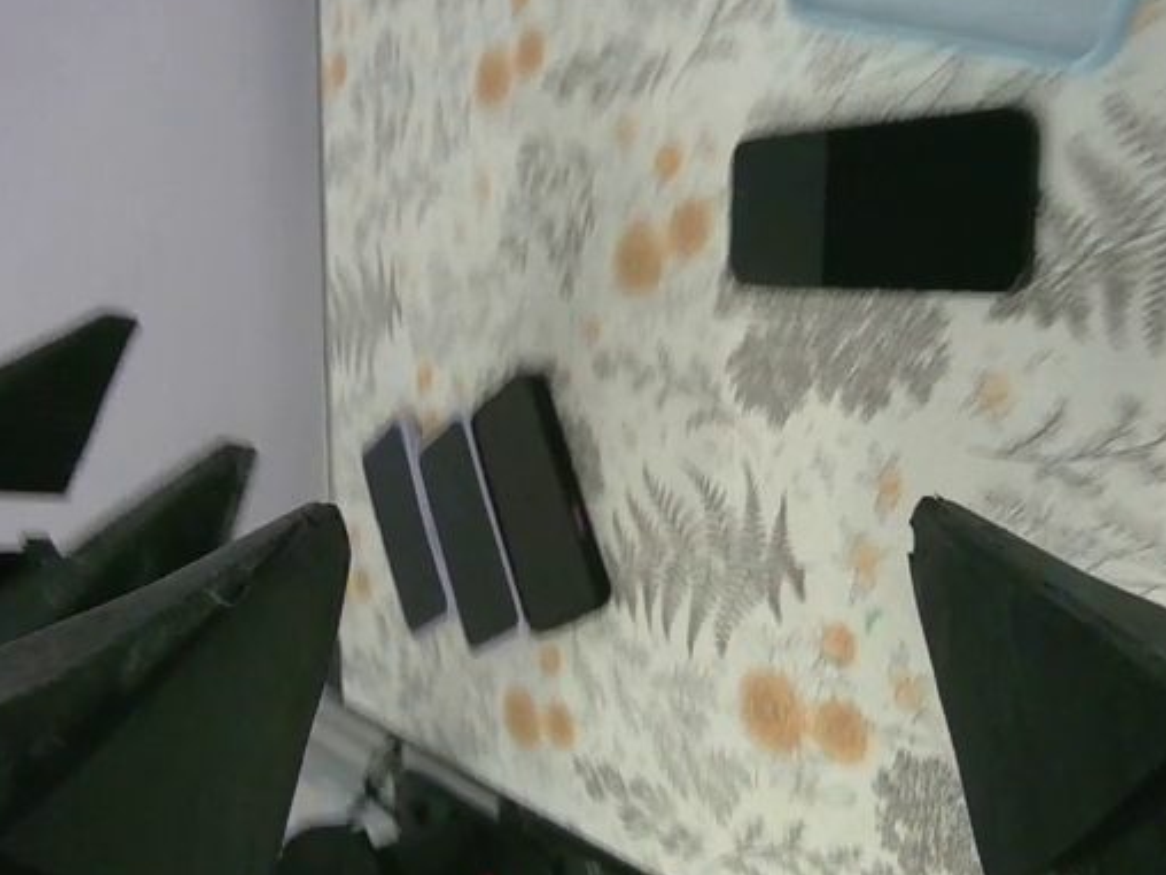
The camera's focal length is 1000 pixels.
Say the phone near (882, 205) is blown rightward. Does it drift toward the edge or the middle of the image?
The edge.
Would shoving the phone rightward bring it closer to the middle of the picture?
No.
